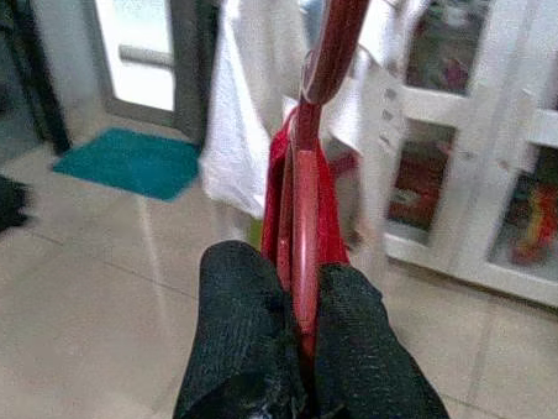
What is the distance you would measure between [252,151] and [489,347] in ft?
2.66

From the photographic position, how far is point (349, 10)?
7.7cm

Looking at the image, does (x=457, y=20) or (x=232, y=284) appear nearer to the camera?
(x=232, y=284)

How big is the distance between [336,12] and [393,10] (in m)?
0.50

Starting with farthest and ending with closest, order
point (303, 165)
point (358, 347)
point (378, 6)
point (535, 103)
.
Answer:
point (535, 103) → point (378, 6) → point (303, 165) → point (358, 347)

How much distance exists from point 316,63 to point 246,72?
48.5cm

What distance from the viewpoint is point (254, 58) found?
55.1 centimetres

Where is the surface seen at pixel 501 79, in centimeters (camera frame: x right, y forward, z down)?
(39.6, 93.3, -23.0)

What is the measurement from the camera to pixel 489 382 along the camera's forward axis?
102.8cm

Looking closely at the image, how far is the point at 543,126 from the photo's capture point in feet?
3.10

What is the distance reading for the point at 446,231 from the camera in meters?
1.15

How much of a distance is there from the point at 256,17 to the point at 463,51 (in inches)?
24.12

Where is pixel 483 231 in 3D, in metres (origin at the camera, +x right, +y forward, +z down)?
(0.437, 1.105, 0.050)

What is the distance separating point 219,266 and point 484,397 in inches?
42.08

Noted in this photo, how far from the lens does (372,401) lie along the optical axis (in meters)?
0.06

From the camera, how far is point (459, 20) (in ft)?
3.25

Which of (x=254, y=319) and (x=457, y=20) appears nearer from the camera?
(x=254, y=319)

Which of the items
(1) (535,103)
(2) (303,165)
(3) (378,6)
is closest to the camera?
(2) (303,165)

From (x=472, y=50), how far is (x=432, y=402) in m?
1.04

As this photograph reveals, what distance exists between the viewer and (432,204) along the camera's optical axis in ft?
3.93

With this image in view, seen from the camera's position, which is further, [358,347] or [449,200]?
[449,200]

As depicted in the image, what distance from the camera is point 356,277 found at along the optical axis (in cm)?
8.8

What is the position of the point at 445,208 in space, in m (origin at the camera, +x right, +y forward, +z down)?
(0.358, 1.113, -0.001)
